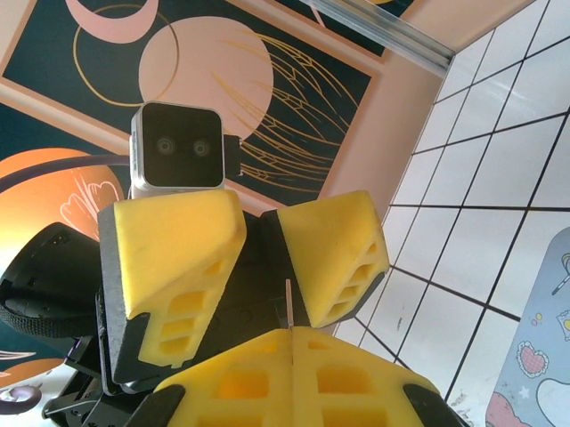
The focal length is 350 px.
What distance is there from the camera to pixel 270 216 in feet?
0.58

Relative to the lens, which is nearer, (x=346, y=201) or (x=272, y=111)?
(x=346, y=201)

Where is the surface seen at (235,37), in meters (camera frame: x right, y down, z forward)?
(-0.093, -0.341, 0.663)

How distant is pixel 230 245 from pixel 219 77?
64.6cm

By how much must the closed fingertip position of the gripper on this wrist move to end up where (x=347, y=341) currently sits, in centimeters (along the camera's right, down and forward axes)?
(10.0, 16.5, 47.3)

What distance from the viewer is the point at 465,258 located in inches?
15.09

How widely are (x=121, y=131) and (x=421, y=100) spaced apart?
590mm

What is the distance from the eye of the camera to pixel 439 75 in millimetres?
713

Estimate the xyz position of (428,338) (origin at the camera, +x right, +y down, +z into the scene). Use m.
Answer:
(0.158, 0.133, 0.384)

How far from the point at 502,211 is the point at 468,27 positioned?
16.57 inches

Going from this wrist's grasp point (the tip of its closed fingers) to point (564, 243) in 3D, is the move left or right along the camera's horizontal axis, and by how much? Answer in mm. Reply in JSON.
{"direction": "right", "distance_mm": 155}

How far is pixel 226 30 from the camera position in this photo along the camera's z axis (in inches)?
25.99

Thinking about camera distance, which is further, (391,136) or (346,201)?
(391,136)

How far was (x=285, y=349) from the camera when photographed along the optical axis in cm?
7.7

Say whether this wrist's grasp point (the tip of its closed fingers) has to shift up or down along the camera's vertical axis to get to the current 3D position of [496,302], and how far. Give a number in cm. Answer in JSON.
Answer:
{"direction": "down", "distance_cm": 4.4}

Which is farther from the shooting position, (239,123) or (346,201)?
(239,123)

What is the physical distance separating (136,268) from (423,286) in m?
0.41

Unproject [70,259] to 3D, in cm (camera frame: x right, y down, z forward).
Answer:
(-12.3, 2.4, 20.0)

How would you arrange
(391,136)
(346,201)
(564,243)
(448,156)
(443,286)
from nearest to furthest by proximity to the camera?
(346,201)
(564,243)
(443,286)
(448,156)
(391,136)

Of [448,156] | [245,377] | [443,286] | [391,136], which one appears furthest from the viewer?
[391,136]

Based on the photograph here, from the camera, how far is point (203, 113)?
183 mm

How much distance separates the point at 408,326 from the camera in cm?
42.9

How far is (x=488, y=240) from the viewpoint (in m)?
0.36

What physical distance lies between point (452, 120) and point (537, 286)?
406 millimetres

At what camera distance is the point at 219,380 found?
0.226 feet

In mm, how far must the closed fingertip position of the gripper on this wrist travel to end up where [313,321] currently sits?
58

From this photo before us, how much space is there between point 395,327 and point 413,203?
0.20m
